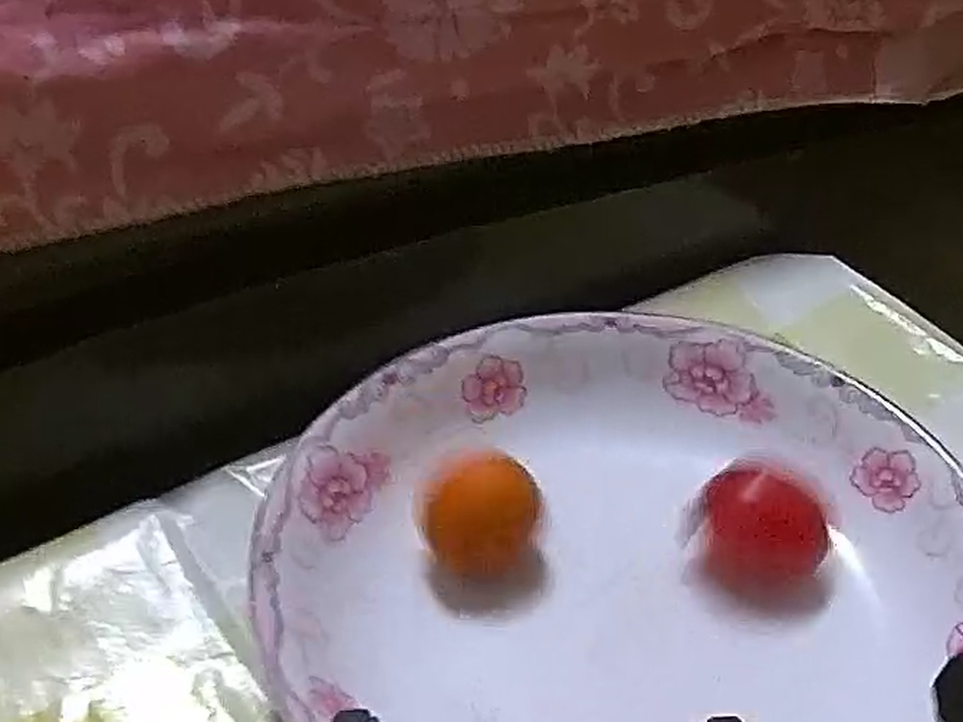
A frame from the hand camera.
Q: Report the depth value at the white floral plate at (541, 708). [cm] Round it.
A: Roughly 25 centimeters.
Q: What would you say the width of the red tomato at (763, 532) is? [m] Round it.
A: About 0.03 meters.
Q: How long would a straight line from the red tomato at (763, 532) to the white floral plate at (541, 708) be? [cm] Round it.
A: Approximately 7 centimeters.
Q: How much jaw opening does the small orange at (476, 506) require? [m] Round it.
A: Looks like 0.03 meters.
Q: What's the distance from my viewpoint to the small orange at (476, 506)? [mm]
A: That's 261 millimeters.
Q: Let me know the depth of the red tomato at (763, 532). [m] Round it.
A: Somewhere near 0.26 meters.
